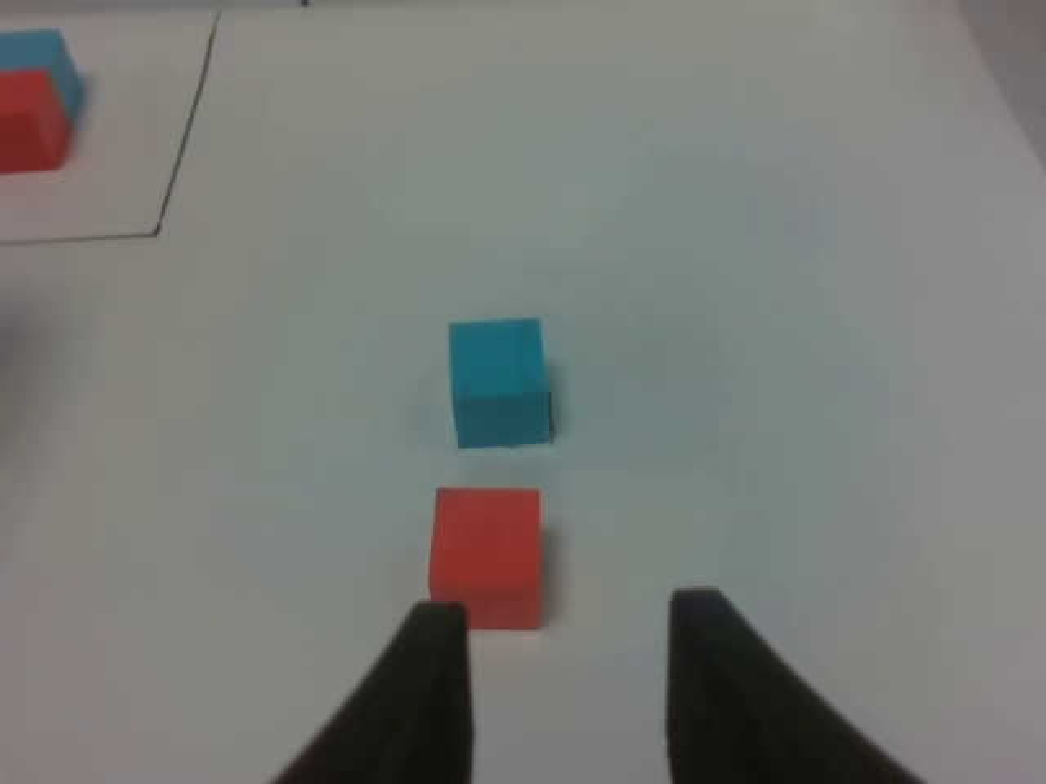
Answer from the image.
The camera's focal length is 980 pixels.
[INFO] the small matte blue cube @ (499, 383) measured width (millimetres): 41
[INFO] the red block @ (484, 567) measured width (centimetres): 4
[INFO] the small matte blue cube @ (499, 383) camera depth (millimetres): 414
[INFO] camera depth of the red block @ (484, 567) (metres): 0.36
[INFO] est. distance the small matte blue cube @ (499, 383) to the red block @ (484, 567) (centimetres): 9
